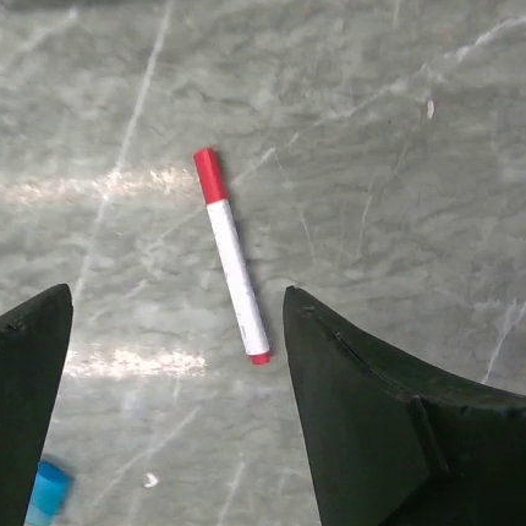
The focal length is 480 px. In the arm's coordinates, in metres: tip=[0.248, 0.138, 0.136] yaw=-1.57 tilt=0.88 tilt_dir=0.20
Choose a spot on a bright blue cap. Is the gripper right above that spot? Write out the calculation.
Bright blue cap: pixel (48, 492)
Spot straight below the gripper: (235, 270)
Gap right in the picture: about -0.111 m
Gap up in the picture: about -0.136 m
Picture right, in the arm's axes = (cos(yaw), sin(yaw)) = (cos(-1.57), sin(-1.57)) = (0.001, -1.000)
Picture up, in the arm's axes = (-sin(yaw), cos(yaw)) = (1.000, 0.001)
Move = gap right * picture right + gap up * picture up = -0.111 * (0.001, -1.000) + (-0.136) * (1.000, 0.001) = (-0.136, 0.111) m
New position = tip + move = (0.248, 0.138) + (-0.136, 0.111) = (0.112, 0.249) m
Distance to move = sqrt((-0.136)^2 + 0.111^2) = 0.176 m
Lined up (within 0.02 m)? 0.176 >= 0.02, so no
